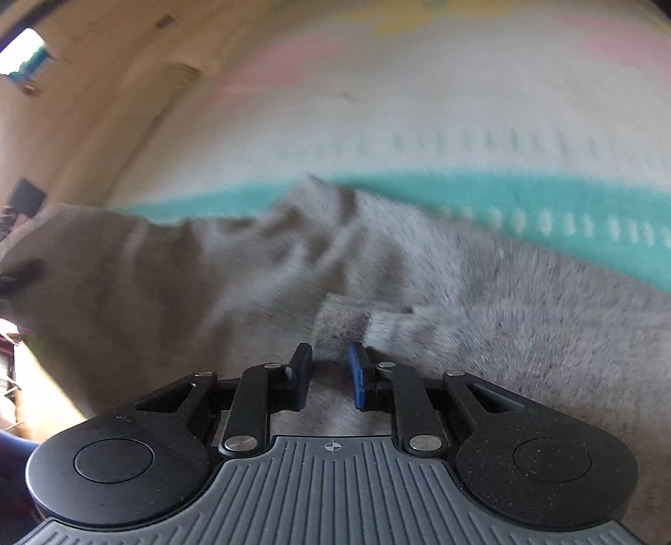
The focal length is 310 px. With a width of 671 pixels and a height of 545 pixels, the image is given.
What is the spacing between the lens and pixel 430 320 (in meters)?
0.13

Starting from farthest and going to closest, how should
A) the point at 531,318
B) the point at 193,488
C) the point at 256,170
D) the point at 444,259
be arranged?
the point at 256,170 → the point at 444,259 → the point at 531,318 → the point at 193,488

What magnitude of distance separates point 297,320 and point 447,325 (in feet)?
0.25

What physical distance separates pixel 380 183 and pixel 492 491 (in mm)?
233

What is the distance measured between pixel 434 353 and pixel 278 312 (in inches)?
3.37

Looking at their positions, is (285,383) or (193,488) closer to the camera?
(193,488)

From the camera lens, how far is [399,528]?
0.04 meters

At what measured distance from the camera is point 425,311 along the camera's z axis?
136 millimetres

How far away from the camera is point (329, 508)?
0.04 m

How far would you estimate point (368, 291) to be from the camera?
152mm

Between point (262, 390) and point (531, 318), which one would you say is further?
point (531, 318)

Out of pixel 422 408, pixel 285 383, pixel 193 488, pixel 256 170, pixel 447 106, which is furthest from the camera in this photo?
pixel 256 170

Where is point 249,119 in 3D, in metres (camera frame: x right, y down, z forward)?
(-0.116, -0.224, 0.379)

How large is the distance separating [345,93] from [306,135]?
0.08 meters

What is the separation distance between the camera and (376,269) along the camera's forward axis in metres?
0.16

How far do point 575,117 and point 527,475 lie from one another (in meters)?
0.31

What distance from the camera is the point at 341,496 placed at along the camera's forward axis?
0.144 ft

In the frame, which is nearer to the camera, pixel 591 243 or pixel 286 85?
pixel 591 243

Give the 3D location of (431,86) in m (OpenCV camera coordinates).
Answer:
(0.106, -0.210, 0.277)

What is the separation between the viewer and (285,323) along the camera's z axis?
6.53 inches

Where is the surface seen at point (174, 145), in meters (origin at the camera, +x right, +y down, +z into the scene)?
(-0.273, -0.234, 0.449)

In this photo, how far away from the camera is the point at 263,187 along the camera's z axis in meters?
0.29

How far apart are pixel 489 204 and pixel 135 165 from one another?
617 mm
